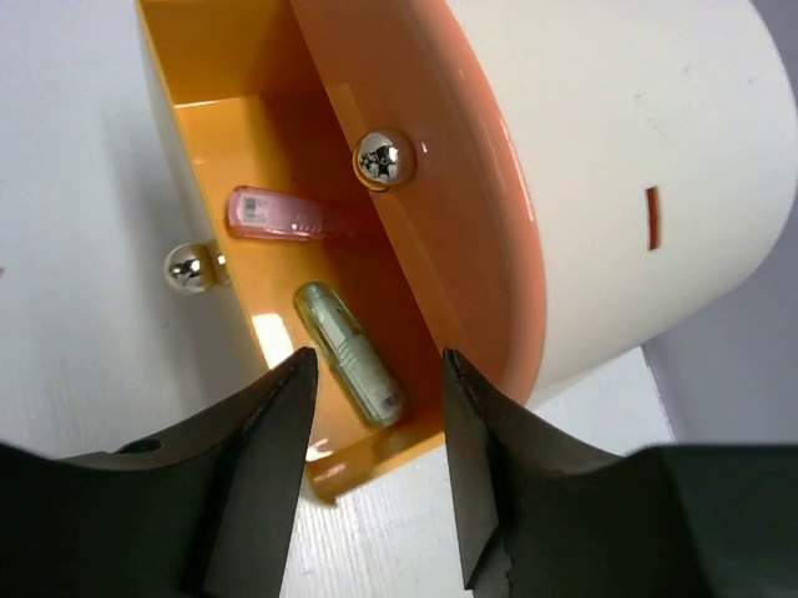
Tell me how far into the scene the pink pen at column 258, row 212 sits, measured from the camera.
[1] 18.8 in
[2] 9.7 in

[2]

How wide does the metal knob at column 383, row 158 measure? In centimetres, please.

2.2 cm

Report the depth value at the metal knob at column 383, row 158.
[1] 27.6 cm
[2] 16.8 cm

[2]

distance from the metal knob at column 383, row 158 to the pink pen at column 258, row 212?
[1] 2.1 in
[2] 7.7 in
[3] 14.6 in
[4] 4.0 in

[4]

